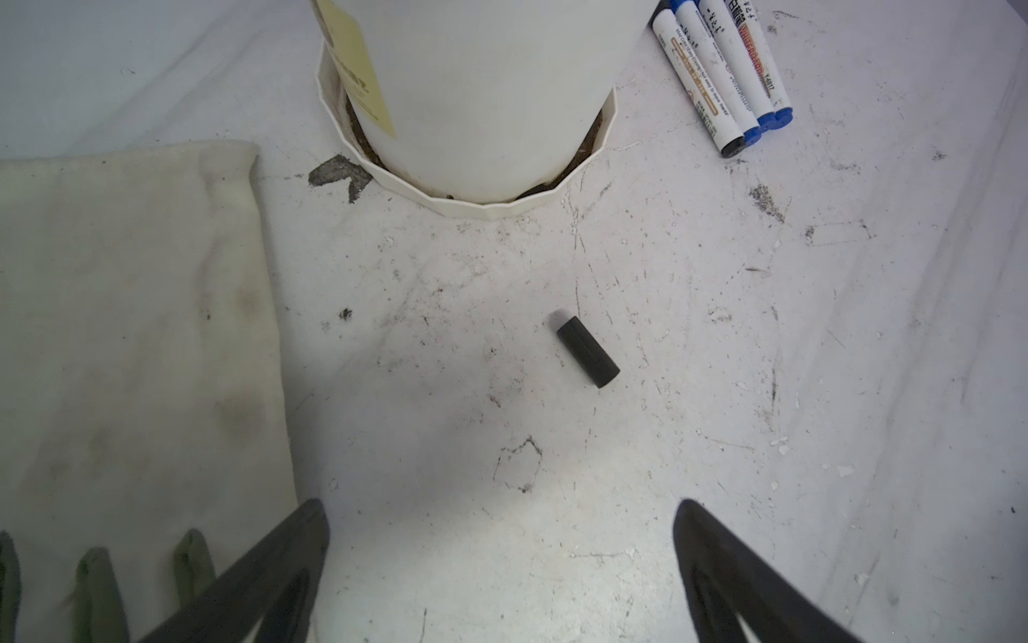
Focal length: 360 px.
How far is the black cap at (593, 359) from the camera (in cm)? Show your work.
Actual size ≈ 3.4 cm
Edges: (564, 324), (610, 380)
Size in the image = √((610 - 564)² + (380 - 324)²) = 72 px
Depth = focal length × actual size / size in the image = 360 × 3.4 / 72 = 17.0 cm
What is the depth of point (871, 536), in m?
0.184
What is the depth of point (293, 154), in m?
0.195
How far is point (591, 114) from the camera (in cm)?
16.4
